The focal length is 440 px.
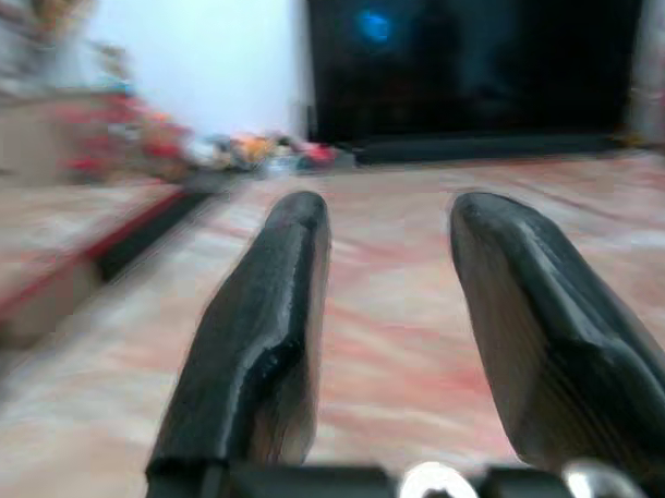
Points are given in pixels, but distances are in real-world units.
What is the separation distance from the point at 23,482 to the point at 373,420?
7.22 inches

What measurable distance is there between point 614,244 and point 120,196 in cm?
82.8

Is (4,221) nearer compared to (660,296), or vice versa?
(660,296)

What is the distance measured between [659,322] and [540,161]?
2.056 feet

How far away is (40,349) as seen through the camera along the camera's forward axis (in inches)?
14.06

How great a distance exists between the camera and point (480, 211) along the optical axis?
0.083 meters

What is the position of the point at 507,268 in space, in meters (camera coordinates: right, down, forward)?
(0.027, 0.003, 0.068)

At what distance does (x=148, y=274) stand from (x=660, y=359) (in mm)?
487

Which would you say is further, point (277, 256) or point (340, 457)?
point (340, 457)

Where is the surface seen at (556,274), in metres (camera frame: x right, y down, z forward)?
(0.032, 0.004, 0.063)

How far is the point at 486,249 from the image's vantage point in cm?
7.5

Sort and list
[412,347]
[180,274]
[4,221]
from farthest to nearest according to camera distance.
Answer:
1. [4,221]
2. [180,274]
3. [412,347]

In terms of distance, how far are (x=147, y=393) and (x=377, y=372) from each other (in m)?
0.148

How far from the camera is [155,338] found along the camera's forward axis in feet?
1.151

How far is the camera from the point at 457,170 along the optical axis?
832 millimetres

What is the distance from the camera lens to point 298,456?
0.243 feet

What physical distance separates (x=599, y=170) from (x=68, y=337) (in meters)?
0.858

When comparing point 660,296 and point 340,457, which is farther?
point 660,296

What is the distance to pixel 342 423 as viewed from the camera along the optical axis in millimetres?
242

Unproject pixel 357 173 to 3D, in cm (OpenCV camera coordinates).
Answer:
(4.6, -14.3, 83.9)

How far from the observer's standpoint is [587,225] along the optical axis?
465 millimetres

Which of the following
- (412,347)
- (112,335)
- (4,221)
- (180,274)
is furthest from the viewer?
(4,221)

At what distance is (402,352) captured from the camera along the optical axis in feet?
0.962
